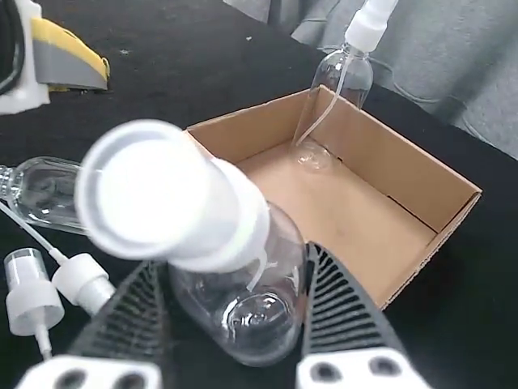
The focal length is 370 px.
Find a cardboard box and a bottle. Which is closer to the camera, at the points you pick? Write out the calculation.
Cardboard box: at (389, 204), depth ≈ 31.1 cm
Bottle: at (36, 190), depth ≈ 21.0 cm
Comparison: 21.0 < 31.1
Answer: bottle
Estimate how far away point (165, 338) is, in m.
0.092
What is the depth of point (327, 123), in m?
0.287
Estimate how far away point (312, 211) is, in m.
0.287
